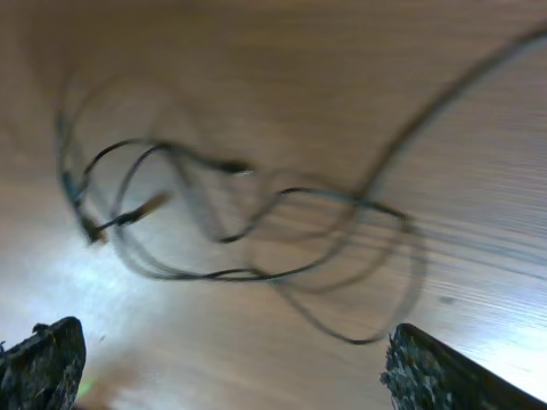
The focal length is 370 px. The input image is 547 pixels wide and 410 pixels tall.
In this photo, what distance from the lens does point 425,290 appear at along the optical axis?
0.287 m

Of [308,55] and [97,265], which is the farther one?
[97,265]

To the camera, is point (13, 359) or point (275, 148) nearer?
point (13, 359)

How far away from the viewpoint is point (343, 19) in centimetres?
25.0

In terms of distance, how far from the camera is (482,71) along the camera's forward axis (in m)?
0.237

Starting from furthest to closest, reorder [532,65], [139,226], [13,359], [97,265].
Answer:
1. [97,265]
2. [139,226]
3. [532,65]
4. [13,359]

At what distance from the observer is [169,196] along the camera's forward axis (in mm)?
328

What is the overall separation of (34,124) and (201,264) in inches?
8.69

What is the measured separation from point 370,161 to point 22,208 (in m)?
0.371

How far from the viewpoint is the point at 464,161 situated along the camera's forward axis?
0.835ft

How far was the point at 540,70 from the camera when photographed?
23.0 centimetres

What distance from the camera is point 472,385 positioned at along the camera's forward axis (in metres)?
0.067

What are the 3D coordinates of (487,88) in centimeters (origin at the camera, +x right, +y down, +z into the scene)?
(13.1, -7.2, 23.9)

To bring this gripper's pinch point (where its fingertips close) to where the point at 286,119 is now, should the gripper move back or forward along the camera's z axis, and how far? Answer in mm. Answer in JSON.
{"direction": "forward", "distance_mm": 185}

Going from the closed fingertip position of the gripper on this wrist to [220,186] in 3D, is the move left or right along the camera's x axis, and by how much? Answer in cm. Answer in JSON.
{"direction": "left", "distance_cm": 3.7}

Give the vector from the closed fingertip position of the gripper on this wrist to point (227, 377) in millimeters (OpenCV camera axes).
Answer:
(-38, 139, 275)

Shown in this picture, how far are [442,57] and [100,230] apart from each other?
330 mm

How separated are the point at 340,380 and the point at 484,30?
28.7cm

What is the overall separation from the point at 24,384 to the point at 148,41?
287mm

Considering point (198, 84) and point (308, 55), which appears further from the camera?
point (198, 84)

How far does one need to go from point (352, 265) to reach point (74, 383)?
0.239m

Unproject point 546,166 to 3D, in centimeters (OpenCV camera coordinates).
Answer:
(16.8, -2.4, 24.3)

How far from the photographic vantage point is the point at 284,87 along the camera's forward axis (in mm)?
273

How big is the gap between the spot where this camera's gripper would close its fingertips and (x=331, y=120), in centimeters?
20.6

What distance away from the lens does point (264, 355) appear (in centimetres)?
34.8

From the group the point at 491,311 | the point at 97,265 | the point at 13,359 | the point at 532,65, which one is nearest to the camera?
the point at 13,359

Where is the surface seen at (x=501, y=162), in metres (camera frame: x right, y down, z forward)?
(0.145, -0.027, 0.249)
